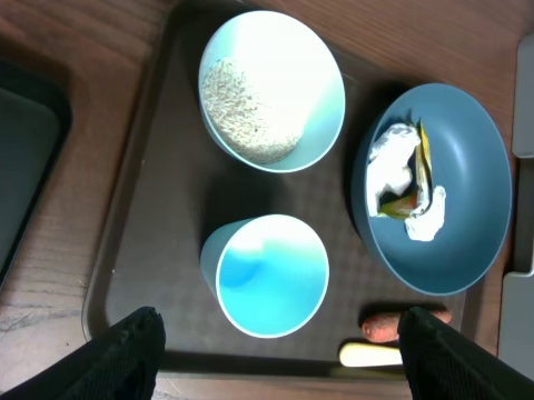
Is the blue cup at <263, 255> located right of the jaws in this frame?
nope
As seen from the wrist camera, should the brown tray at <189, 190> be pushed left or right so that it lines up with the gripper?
right
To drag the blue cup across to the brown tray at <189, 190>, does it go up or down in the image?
up
